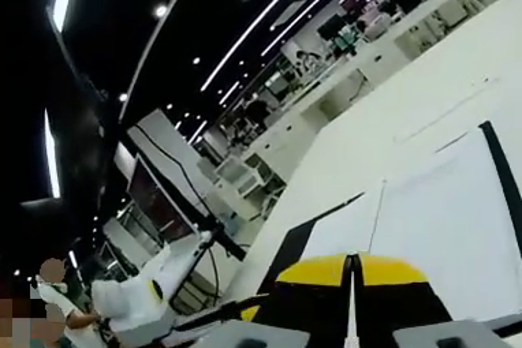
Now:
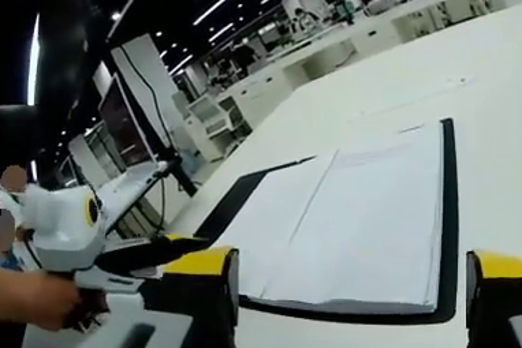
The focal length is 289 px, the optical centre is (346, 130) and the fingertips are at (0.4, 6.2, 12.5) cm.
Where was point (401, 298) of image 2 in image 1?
[496, 313]
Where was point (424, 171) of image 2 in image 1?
[479, 180]
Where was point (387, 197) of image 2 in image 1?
[451, 216]
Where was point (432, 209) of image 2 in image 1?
[500, 216]
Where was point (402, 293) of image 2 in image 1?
[496, 308]
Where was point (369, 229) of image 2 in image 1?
[443, 253]
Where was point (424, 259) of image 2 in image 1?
[508, 268]
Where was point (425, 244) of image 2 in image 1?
[505, 253]
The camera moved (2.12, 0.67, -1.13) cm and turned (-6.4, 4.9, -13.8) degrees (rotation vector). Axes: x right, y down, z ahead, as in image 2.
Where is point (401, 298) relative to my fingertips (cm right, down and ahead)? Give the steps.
In image 1: (496, 313)
Lens distortion: too large to triangulate
Estimated depth ≈ 20.0 cm
Right of the camera ≈ 4.3 cm
Down from the camera ≈ 13.4 cm
Offset = (right, down, depth) - fingertips = (4.3, 13.4, 20.0) - (0.4, 6.2, 12.5) = (3.9, 7.2, 7.5) cm
Is that point where the fingertips would close? no
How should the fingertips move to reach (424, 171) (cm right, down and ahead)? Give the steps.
In image 1: (479, 180)
Lens distortion: too large to triangulate
Estimated depth ≈ 33.8 cm
Right of the camera ≈ 9.4 cm
Down from the camera ≈ 4.9 cm
Offset = (right, down, depth) - fingertips = (9.4, 4.9, 33.8) - (0.4, 6.2, 12.5) = (9.0, -1.3, 21.3) cm
Is that point where the fingertips would close? no
